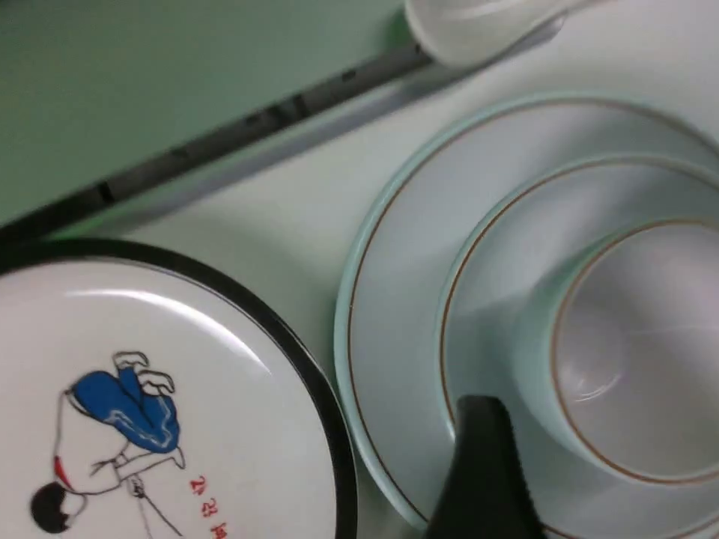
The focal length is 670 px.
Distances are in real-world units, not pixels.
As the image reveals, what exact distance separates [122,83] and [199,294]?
9.0 centimetres

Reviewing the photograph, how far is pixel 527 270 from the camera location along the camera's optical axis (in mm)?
240

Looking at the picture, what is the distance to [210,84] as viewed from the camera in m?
0.27

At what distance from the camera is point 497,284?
236 mm

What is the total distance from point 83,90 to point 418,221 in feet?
0.45

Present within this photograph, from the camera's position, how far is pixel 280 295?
10.44 inches

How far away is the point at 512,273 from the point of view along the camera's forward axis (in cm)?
23.8

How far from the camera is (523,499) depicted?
0.09 m

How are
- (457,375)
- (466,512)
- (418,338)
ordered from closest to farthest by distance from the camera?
(466,512) → (457,375) → (418,338)

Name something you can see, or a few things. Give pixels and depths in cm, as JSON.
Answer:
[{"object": "cup", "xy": [671, 352], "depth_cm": 23.4}, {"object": "bowl", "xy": [514, 246], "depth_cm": 23.6}]

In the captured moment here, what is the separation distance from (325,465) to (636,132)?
0.17 meters

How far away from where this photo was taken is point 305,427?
0.25 metres

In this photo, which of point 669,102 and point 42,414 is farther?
point 669,102

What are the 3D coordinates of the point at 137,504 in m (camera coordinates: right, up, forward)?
(-0.082, -0.087, 0.253)

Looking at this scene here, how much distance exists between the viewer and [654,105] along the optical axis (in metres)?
0.27

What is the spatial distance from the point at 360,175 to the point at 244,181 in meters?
0.05

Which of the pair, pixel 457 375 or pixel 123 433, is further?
pixel 123 433

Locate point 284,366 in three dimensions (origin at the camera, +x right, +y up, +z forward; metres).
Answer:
(-0.027, -0.035, 0.244)
